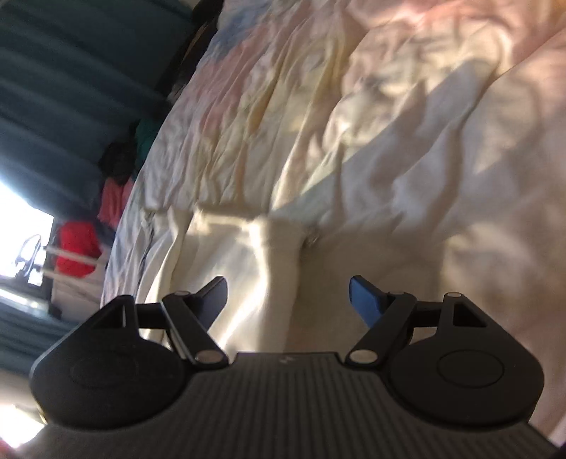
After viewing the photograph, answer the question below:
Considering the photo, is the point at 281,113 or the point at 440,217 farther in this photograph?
the point at 281,113

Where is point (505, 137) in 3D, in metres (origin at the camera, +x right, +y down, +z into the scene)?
(0.136, -0.053, 0.118)

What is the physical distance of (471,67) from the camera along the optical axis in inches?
5.56

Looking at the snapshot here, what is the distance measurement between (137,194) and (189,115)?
25.1cm

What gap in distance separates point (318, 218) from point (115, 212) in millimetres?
1401

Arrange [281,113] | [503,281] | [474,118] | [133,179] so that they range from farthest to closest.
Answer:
[133,179] → [281,113] → [474,118] → [503,281]

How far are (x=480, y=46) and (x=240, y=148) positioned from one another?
29.6cm

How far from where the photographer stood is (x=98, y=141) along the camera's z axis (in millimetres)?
1245

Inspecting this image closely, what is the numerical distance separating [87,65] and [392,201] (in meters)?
1.788

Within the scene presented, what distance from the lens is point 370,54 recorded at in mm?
219

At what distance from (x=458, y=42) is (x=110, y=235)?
1679 mm

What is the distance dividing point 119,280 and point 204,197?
1.278 feet

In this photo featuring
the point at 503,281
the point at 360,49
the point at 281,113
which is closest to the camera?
the point at 503,281

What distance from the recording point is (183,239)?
1.066 feet

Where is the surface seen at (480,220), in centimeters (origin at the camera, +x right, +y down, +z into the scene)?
(11.1, 0.0, 12.5)

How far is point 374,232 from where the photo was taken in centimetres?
17.5

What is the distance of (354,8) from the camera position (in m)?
0.251

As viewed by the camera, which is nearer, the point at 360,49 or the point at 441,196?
the point at 441,196

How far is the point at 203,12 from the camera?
118.9cm

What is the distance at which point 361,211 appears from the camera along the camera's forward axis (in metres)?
0.187

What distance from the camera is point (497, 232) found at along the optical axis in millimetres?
116

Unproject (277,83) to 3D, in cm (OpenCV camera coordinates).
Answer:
(-1.6, -18.4, 31.8)
